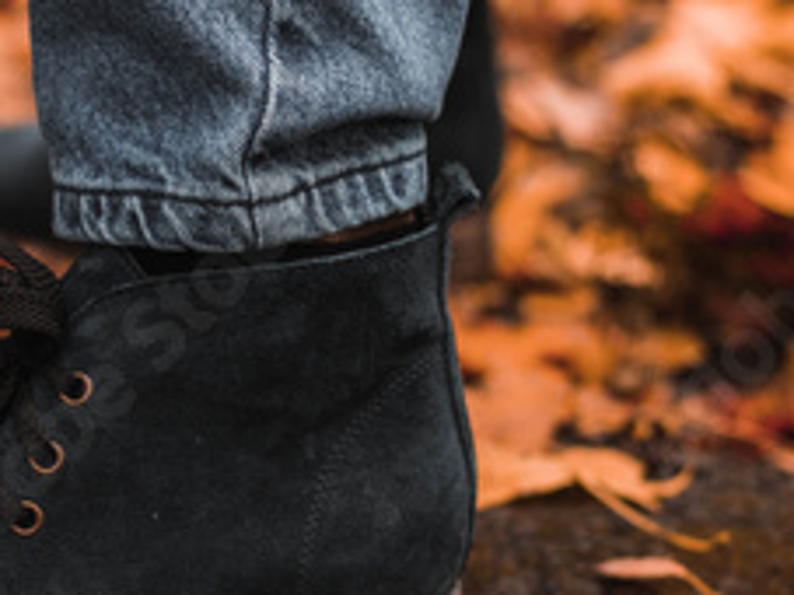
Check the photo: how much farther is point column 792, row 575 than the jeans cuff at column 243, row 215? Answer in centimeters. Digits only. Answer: 22
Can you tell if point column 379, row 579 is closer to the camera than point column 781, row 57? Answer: Yes.
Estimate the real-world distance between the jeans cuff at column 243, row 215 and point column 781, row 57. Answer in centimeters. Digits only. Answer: 75
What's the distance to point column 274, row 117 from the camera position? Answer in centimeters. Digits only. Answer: 69
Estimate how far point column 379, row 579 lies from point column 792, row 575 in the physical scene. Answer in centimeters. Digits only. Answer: 23
